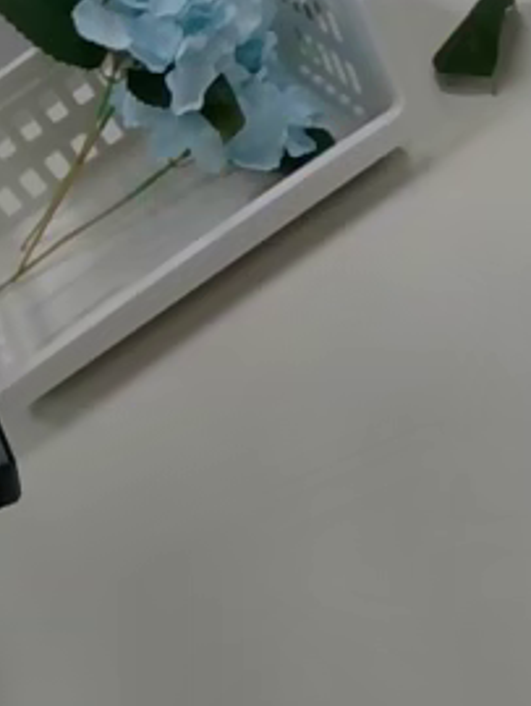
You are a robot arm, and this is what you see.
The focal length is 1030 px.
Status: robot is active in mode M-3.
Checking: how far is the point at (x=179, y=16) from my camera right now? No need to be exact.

Approximately 68cm.

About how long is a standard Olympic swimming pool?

50 metres

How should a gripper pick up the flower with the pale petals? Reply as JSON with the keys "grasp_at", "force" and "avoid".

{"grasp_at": "the stem", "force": "gentle", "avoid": "squeezing the petals"}

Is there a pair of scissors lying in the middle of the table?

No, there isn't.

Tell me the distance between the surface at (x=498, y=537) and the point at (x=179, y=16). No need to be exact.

Just about 41cm.

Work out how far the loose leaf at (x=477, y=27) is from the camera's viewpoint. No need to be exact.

Looks like 70cm.

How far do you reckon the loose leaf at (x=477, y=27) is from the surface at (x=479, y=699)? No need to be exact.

Estimated: 48cm.

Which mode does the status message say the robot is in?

The robot is in mode M-3.

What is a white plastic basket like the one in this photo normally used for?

It is normally used for storing and organising small household items.

